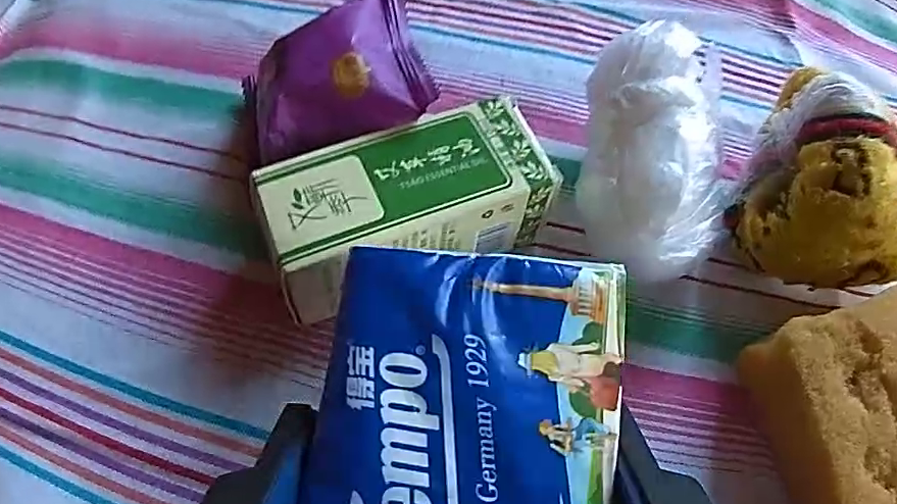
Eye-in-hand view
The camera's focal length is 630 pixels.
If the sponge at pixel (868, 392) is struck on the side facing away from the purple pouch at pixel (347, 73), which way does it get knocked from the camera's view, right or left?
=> Left
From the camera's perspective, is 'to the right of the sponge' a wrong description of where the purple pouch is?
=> Yes
